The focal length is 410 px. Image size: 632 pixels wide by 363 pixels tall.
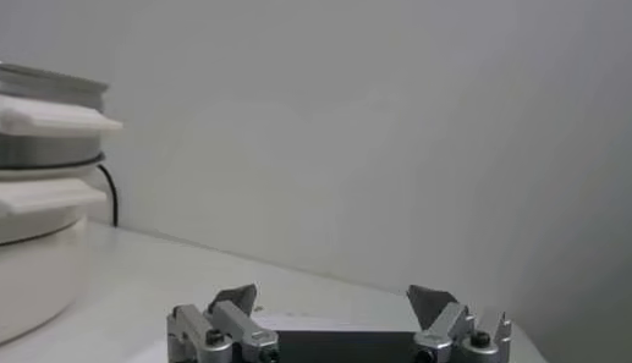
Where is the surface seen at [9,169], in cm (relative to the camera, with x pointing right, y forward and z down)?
(-21.3, 27.9, -0.8)

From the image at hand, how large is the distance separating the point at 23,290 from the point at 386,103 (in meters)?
0.458

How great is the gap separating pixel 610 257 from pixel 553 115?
208 mm

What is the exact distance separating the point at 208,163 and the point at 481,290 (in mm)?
445

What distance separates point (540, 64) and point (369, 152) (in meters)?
0.246

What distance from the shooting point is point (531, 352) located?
0.472 metres

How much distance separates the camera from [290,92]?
0.590 m

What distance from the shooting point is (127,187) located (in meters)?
0.654

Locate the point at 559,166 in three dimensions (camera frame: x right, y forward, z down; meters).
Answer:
(0.323, 0.538, -0.019)

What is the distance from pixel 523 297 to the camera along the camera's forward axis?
565 millimetres

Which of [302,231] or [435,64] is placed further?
[302,231]

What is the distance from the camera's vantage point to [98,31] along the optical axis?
63.3 centimetres

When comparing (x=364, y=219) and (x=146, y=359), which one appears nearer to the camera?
(x=146, y=359)

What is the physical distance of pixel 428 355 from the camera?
0.478 ft

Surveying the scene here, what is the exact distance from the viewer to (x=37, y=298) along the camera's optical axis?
12.78 inches

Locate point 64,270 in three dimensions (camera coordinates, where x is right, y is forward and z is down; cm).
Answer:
(-22.4, 35.3, 7.9)

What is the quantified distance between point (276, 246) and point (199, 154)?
184 millimetres

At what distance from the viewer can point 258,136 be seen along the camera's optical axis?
23.83 inches

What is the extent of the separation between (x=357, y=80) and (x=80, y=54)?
0.440 meters

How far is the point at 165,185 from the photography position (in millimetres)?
642

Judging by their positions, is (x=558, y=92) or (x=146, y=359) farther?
(x=558, y=92)
